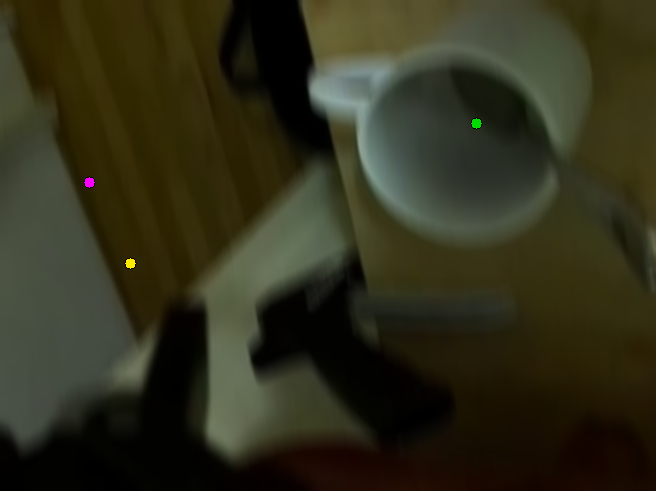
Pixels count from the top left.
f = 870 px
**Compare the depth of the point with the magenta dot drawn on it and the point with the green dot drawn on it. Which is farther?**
the point with the magenta dot drawn on it

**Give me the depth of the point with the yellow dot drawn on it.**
195.9 centimeters from the camera.

